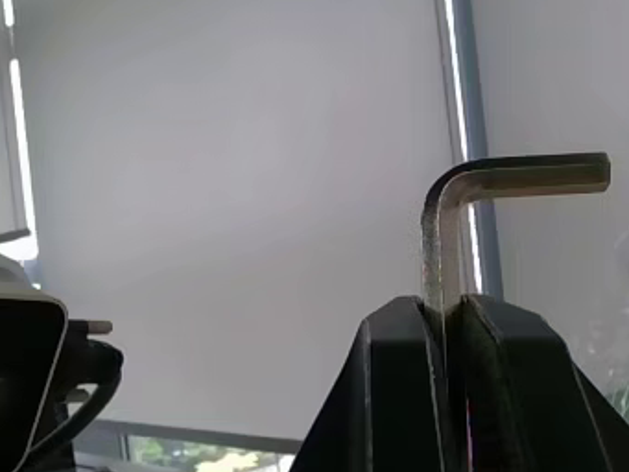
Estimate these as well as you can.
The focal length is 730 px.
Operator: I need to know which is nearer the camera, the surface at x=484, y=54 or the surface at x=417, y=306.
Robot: surface at x=417, y=306
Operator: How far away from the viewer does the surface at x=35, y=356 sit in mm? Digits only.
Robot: 141
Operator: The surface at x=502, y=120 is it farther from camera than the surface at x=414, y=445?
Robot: yep
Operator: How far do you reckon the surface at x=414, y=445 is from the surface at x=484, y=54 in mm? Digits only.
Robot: 786
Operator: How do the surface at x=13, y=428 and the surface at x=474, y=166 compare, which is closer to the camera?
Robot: surface at x=474, y=166
